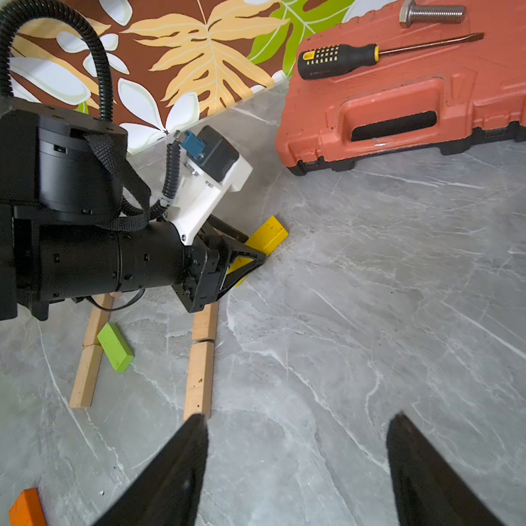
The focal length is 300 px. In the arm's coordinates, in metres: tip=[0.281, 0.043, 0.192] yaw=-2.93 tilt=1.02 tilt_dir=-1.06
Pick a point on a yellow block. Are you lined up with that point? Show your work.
Yellow block: at (268, 233)
Going straight down, the gripper lands at: (392, 431)
Gap right in the picture ≈ -0.115 m
Gap up in the picture ≈ 0.199 m
Picture right, in the arm's axes = (cos(yaw), sin(yaw)) = (cos(-2.93), sin(-2.93)) = (-0.978, -0.210)
Picture up, in the arm's axes = (-sin(yaw), cos(yaw)) = (0.210, -0.978)
Move = gap right * picture right + gap up * picture up = -0.115 * (-0.978, -0.210) + 0.199 * (0.210, -0.978) = (0.154, -0.170) m
Target = tip + move = (0.281, 0.043) + (0.154, -0.170) = (0.435, -0.127) m
Length of the move = sqrt(0.154^2 + (-0.170)^2) = 0.229 m
Lined up (within 0.02 m)? 0.229 >= 0.02, so no
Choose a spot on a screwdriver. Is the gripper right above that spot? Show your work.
Screwdriver: at (372, 52)
Going straight down, the gripper lands at: (392, 431)
Gap right in the picture ≈ 0.042 m (measured in the arm's xy plane; from this camera angle, the point appears left of the landing spot)
Gap up in the picture ≈ 0.335 m
Picture right, in the arm's axes = (cos(yaw), sin(yaw)) = (cos(-2.93), sin(-2.93)) = (-0.978, -0.210)
Picture up, in the arm's axes = (-sin(yaw), cos(yaw)) = (0.210, -0.978)
Move = gap right * picture right + gap up * picture up = 0.042 * (-0.978, -0.210) + 0.335 * (0.210, -0.978) = (0.029, -0.336) m
Target = tip + move = (0.281, 0.043) + (0.029, -0.336) = (0.310, -0.293) m
Length of the move = sqrt(0.029^2 + (-0.336)^2) = 0.337 m
Lined up (within 0.02 m)? 0.337 >= 0.02, so no
